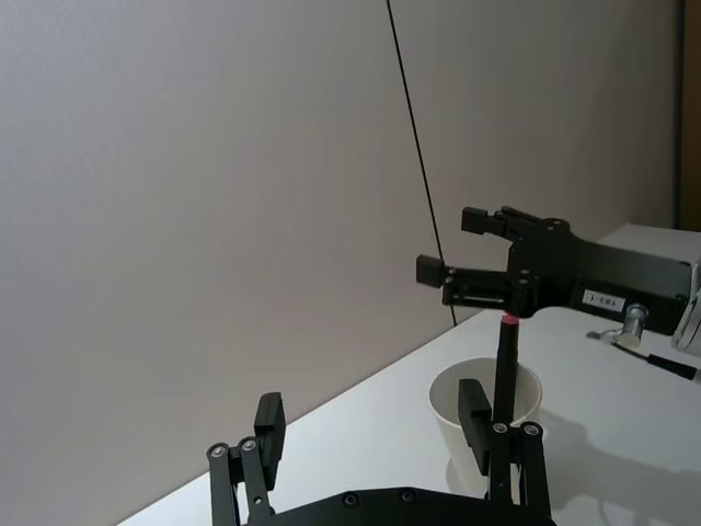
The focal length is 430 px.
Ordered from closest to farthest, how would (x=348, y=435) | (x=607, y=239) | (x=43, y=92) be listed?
(x=43, y=92), (x=348, y=435), (x=607, y=239)

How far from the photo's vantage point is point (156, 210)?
0.423 meters

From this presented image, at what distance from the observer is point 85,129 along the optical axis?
1.255 feet

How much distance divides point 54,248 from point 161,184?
11.0cm

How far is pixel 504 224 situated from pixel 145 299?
34.8 cm

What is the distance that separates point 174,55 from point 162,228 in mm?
165

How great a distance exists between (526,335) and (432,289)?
0.140 meters

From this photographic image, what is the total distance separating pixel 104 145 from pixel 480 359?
1.271 ft

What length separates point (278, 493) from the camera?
443 millimetres

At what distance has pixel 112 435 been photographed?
44.2 centimetres

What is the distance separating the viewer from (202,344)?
470mm

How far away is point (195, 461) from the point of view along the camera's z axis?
0.490 m

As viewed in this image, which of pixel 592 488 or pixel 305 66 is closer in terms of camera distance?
pixel 592 488

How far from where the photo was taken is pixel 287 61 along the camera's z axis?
45.6 centimetres

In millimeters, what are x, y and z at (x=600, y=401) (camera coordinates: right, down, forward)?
(262, 153, 451)

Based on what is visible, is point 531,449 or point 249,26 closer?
point 531,449

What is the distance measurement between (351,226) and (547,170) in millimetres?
357

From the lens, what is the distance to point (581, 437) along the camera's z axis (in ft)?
1.363

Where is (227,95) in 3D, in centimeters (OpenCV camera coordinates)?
(-12.6, -16.2, 43.4)

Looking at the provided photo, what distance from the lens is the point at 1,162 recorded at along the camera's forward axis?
358 millimetres

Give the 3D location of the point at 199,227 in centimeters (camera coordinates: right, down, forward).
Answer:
(-15.8, -3.0, 44.6)

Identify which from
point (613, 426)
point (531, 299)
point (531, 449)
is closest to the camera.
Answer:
point (531, 449)

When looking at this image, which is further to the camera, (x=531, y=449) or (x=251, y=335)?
(x=251, y=335)
